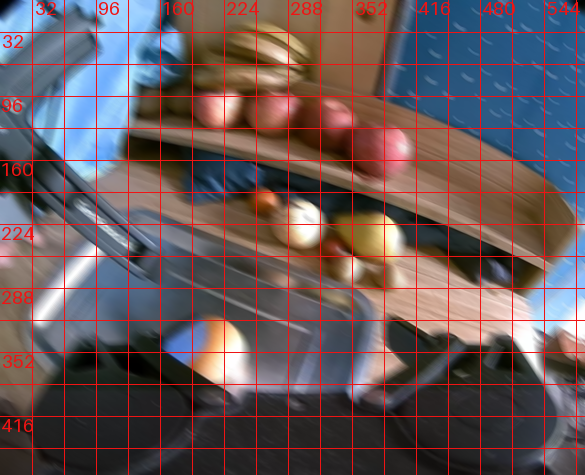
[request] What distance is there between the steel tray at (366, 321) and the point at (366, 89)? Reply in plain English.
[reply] The distance from the steel tray at (366, 321) to the point at (366, 89) is 289 millimeters.
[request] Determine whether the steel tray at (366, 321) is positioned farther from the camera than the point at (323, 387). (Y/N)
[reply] Y
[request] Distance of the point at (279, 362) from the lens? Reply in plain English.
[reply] The range from the camera to the point at (279, 362) is 204 millimeters.
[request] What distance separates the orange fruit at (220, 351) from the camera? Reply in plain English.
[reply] From where the picture was taken, the orange fruit at (220, 351) is about 165 millimeters away.
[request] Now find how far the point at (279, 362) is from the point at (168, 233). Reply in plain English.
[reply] As the crow flies, the point at (168, 233) to the point at (279, 362) is 175 millimeters.
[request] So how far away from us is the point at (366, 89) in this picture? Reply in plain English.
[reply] Seen from the camera, the point at (366, 89) lies at a depth of 307 millimeters.
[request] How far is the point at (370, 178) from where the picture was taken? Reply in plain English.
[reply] Along the camera's viewing axis, the point at (370, 178) is 288 millimeters out.
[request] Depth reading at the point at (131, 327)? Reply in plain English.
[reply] In camera coordinates, the point at (131, 327) has a depth of 200 millimeters.
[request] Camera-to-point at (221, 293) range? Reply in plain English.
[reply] In this image, the depth of the point at (221, 293) is roughly 239 millimeters.
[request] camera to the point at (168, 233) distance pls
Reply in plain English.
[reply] The distance between the lens and the point at (168, 233) is 269 millimeters.
